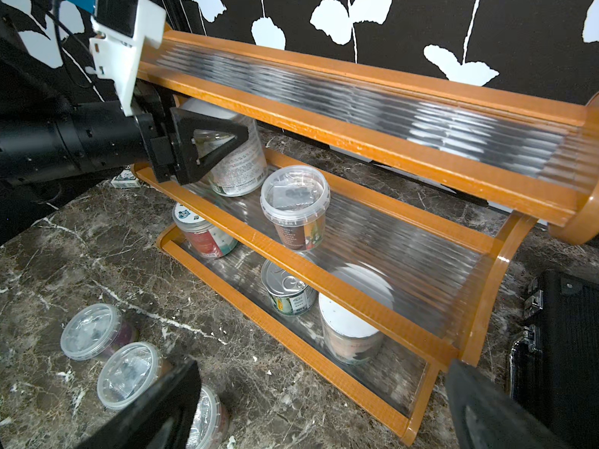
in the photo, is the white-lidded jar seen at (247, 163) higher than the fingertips yes
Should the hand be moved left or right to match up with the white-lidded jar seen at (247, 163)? left
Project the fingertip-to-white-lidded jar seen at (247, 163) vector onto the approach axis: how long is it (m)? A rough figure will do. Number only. 0.25
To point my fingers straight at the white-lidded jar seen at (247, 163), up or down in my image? up
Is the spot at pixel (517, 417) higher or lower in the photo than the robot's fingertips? lower
